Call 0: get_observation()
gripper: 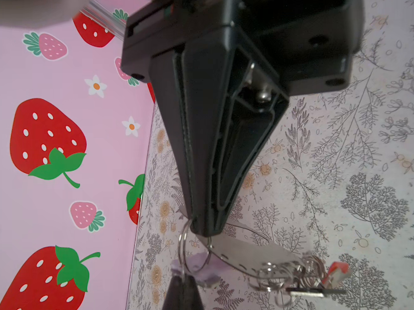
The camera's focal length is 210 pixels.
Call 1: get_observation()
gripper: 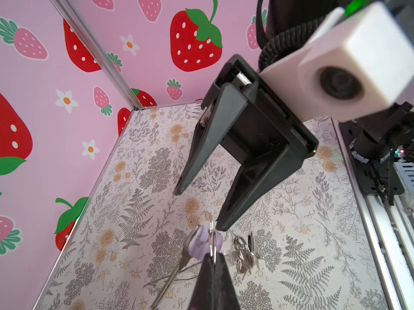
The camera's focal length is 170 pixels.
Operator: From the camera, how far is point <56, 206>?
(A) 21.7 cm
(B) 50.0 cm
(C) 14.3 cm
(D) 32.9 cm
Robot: (B)
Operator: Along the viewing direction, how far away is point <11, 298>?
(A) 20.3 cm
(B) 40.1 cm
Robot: (B)
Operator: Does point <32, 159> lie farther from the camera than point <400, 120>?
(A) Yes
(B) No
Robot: (A)
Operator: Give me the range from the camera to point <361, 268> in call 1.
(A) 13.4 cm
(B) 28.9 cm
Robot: (B)
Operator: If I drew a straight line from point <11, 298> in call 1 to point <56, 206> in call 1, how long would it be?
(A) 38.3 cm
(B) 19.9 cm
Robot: (B)
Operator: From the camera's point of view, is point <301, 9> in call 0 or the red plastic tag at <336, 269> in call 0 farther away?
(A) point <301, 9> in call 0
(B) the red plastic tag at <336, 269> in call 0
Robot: (B)
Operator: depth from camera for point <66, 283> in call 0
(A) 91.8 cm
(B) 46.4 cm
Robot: (B)
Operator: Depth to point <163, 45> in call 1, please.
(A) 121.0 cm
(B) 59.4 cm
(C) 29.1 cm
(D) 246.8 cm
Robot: (B)
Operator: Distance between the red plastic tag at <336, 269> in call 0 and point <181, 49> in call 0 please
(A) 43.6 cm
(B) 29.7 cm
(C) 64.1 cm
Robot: (B)
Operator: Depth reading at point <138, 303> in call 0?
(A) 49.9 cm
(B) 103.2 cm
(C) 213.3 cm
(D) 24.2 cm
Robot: (A)
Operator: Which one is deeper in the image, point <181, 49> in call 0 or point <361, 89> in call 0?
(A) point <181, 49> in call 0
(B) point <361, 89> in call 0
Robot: (B)
